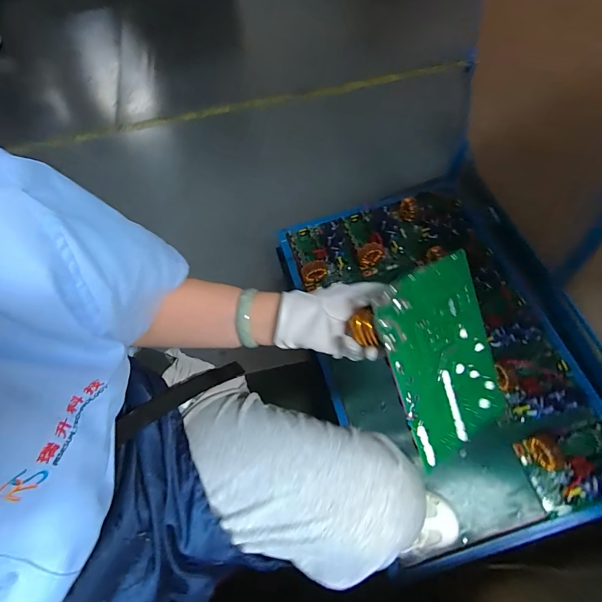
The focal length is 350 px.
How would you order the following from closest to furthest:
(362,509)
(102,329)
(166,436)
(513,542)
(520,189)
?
(102,329)
(362,509)
(166,436)
(513,542)
(520,189)

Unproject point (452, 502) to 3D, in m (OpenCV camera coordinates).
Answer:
(0.298, 0.397, 0.689)

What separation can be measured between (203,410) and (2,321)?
28.7 centimetres

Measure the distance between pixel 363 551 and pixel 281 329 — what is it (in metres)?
0.221

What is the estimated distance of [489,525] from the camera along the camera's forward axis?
674mm

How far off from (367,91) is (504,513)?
162.7 cm

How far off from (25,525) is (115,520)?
13.3 centimetres

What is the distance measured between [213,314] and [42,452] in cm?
21.0

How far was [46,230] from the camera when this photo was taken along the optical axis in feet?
0.639

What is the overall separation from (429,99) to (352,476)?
5.424 ft

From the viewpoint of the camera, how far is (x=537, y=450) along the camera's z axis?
69.1cm

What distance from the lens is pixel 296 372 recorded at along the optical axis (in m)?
1.095

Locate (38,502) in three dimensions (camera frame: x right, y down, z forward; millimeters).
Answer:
(-168, 128, 223)

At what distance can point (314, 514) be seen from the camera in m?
0.321

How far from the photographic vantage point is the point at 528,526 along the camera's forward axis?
66.4 cm

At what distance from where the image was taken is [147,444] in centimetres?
38.4

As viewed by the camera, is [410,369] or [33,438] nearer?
[33,438]

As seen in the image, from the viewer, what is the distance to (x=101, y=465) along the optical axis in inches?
10.38

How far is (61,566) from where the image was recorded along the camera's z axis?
25.6 centimetres

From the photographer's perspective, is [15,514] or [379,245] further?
[379,245]

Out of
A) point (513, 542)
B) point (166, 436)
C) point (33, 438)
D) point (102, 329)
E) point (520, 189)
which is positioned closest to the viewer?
point (33, 438)

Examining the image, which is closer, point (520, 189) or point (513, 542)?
point (513, 542)

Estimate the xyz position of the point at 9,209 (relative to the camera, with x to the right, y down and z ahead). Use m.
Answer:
(-0.152, -0.048, 0.182)
